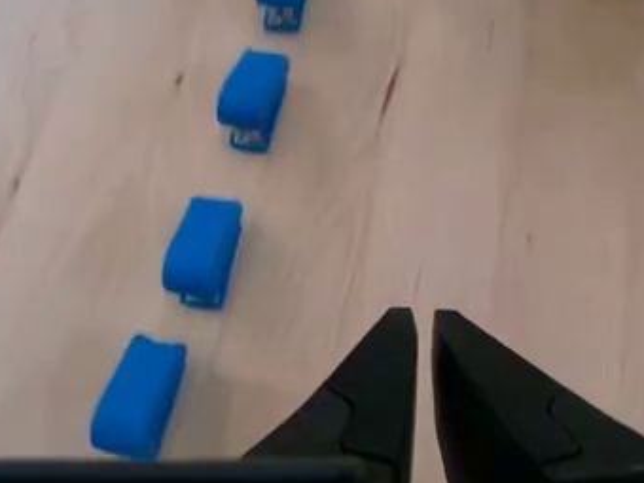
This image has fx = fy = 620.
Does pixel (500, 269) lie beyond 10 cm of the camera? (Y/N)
Y
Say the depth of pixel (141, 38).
Approx. 26.9 cm
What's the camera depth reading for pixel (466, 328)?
Approx. 9.4 cm
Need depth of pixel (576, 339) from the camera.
Approx. 20.9 cm
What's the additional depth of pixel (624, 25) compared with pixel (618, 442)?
Approx. 19.0 cm
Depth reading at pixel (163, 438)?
Approx. 21.1 cm
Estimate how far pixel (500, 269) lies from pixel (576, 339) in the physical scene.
Approx. 3.6 cm
